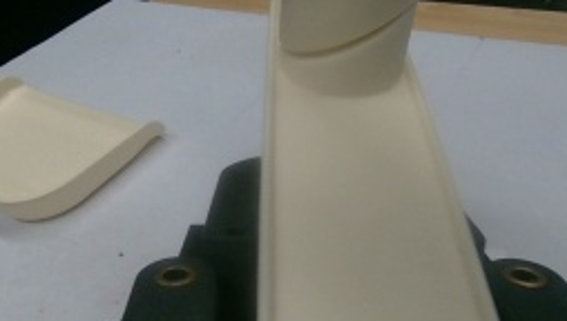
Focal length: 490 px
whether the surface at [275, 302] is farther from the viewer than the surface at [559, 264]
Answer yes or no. No.
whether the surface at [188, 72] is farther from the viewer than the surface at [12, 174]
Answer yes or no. Yes.
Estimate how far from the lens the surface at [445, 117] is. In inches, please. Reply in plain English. Close to 11.6 inches.
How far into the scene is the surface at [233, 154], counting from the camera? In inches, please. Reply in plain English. About 11.7 inches.
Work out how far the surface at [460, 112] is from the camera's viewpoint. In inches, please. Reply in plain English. Close to 11.6 inches.
